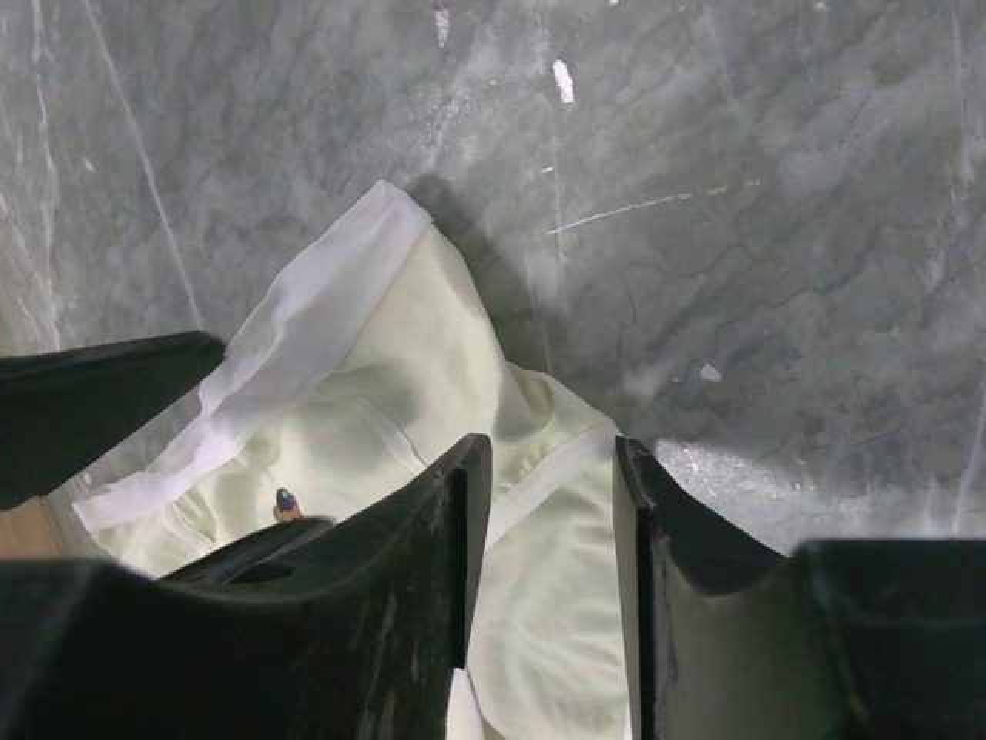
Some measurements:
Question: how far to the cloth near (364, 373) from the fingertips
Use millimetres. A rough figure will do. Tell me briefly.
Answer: The fingertips are 64 millimetres from the cloth.

